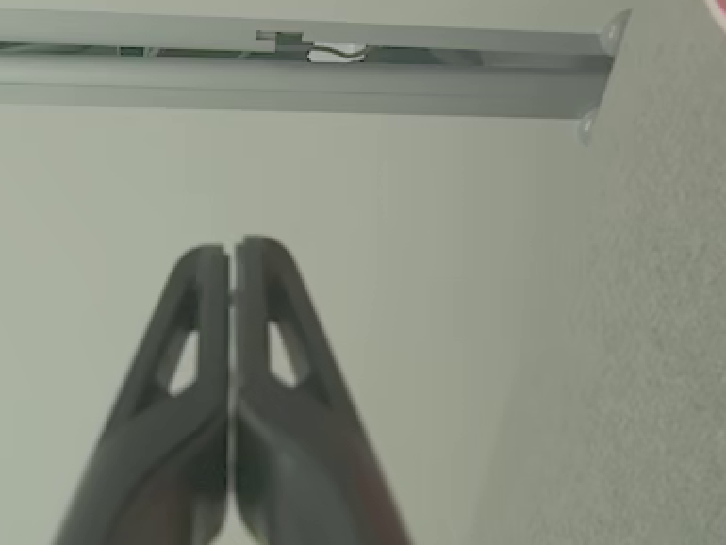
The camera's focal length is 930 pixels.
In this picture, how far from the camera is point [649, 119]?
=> 350 mm
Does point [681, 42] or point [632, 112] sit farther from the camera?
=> Point [632, 112]
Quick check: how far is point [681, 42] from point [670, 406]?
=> 120 mm
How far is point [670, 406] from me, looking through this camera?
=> 331 mm
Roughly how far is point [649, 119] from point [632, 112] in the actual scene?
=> 17 mm
